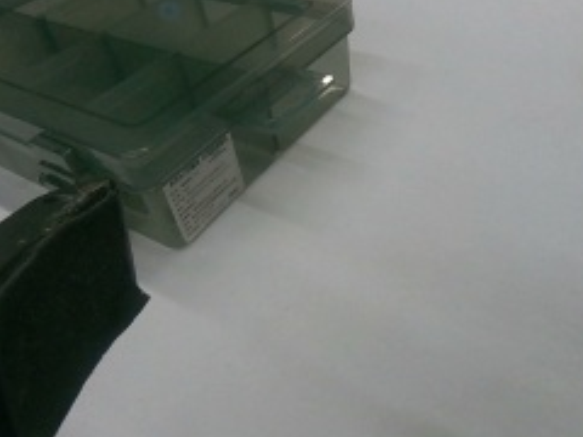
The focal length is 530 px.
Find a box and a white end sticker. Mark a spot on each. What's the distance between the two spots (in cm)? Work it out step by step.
Box: pixel (188, 110), depth ≈ 18.2 cm
White end sticker: pixel (205, 185), depth ≈ 19.5 cm
Offset across the image ≈ 2.6 cm
Depth offset = 19.5 - 18.2 = 1.3 cm
Straight-line distance = sqrt(offset across the image^2 + depth offset^2) = sqrt(2.6^2 + 1.3^2) = 2.9 cm
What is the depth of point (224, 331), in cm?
16.8
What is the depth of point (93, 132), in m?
0.176
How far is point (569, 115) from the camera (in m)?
0.239
